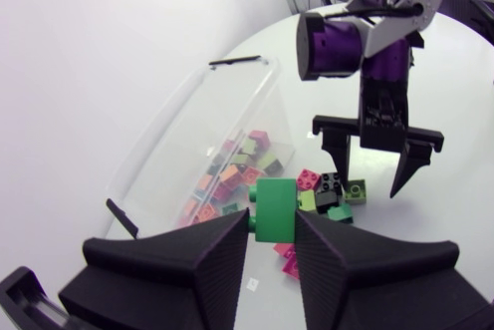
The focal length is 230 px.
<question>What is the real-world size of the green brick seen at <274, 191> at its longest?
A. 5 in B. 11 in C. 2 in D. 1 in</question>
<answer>D</answer>
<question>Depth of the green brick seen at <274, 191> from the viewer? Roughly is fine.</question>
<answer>4 in.</answer>
